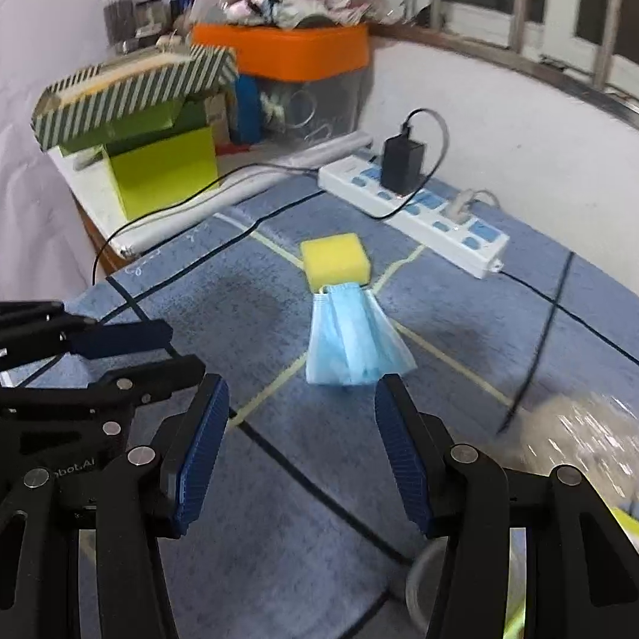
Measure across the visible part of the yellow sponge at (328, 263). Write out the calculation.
True size ≈ 6.0 cm
Edge pixels: (304, 268), (366, 256)
Size in pixels = √((366 - 304)² + (268 - 256)²) = 63 px
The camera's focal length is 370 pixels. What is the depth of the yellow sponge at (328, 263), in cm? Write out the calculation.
Depth = focal length × true size / size in pixels = 370 × 6.0 / 63 = 35.2 cm
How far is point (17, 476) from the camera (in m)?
0.080
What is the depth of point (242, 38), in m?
0.444
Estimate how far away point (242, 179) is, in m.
0.528
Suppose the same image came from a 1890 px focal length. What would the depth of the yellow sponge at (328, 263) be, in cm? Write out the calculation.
Depth = focal length × true size / size in pixels = 1890 × 6.0 / 63 = 180.0 cm
